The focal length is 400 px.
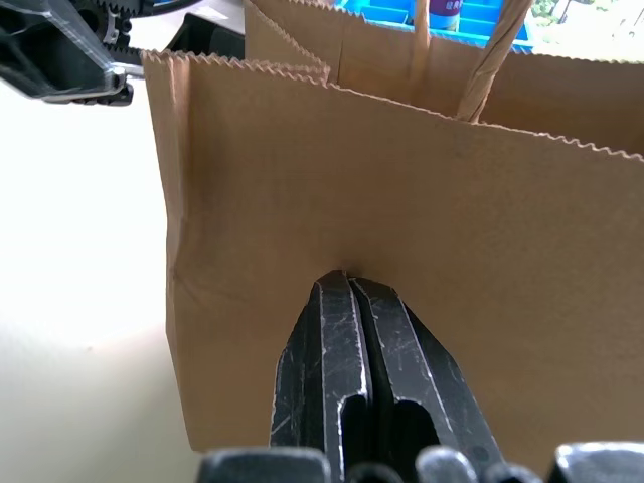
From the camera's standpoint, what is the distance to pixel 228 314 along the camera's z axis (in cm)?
11.6

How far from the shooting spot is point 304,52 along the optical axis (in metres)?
0.10

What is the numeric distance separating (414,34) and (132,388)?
186 millimetres

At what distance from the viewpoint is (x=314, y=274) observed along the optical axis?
0.10m

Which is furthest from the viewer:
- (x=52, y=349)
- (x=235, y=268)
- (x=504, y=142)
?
(x=52, y=349)

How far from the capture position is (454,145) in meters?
0.08

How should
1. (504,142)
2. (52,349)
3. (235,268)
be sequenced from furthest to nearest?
1. (52,349)
2. (235,268)
3. (504,142)

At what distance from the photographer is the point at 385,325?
75mm

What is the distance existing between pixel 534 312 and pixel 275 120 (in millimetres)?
72

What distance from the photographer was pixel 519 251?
0.275 feet

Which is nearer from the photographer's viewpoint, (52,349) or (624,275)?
(624,275)

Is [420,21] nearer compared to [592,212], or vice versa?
[592,212]

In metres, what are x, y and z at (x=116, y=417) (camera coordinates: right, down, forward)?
(-0.087, 0.076, 0.170)

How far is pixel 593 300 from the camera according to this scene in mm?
87

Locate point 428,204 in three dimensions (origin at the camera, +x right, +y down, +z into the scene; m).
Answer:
(0.024, -0.008, 0.084)

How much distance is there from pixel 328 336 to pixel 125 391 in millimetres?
152

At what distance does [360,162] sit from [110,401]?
6.35 inches

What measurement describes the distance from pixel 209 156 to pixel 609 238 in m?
0.09

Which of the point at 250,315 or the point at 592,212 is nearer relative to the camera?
the point at 592,212

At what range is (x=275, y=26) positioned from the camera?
4.52 inches

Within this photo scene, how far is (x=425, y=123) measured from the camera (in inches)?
3.04

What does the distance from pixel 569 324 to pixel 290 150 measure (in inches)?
2.94

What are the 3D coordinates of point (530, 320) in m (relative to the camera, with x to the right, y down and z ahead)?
(0.050, 0.018, 0.092)
